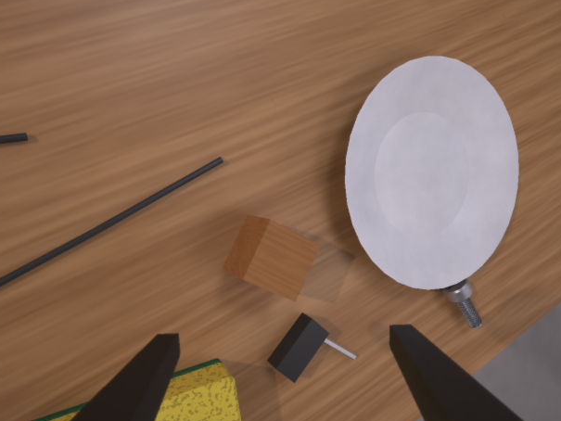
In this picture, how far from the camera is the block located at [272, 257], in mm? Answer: 249 mm
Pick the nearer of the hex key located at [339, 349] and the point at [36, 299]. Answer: the point at [36, 299]
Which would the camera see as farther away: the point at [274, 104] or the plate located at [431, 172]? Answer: the plate located at [431, 172]
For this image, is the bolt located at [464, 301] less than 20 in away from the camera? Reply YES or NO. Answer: YES
